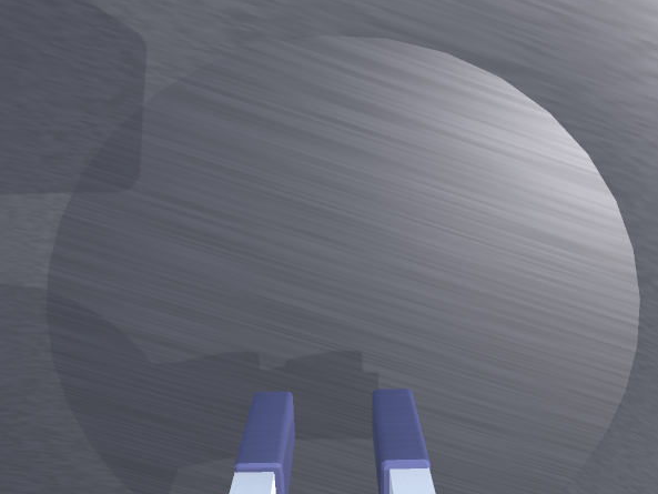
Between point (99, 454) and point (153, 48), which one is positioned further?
point (99, 454)

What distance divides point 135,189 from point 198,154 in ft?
0.056

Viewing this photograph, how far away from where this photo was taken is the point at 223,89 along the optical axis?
4.05 inches

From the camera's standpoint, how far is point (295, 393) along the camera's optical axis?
12.3cm

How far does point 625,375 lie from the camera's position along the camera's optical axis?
0.388 ft

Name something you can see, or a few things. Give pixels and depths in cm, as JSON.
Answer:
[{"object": "plate", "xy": [337, 247], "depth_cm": 11.2}]

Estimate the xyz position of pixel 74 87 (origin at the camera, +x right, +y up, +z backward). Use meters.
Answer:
(-0.053, 0.033, -0.101)

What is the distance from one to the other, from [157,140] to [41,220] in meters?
0.034

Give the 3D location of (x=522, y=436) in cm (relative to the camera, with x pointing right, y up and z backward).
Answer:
(5.1, -5.0, -12.4)

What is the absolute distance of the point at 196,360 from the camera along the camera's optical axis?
0.122 metres

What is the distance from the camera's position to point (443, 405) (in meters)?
0.123

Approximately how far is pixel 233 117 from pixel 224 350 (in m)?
0.057

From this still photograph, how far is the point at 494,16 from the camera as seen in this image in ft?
0.308

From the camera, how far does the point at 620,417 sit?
0.121m

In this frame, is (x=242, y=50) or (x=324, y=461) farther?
(x=324, y=461)

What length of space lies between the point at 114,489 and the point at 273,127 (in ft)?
0.360

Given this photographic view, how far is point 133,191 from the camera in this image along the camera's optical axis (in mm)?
110
